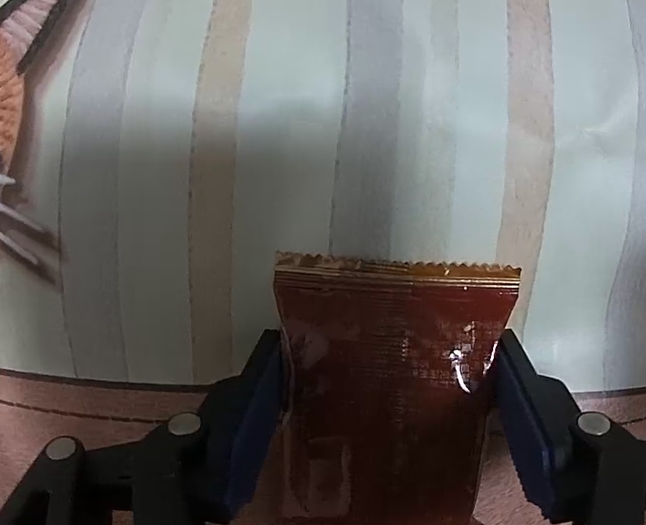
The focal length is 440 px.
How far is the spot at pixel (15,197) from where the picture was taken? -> 11.8 centimeters
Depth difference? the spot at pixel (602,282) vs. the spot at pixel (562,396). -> 3.1 centimeters
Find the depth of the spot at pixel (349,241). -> 11.9 centimeters
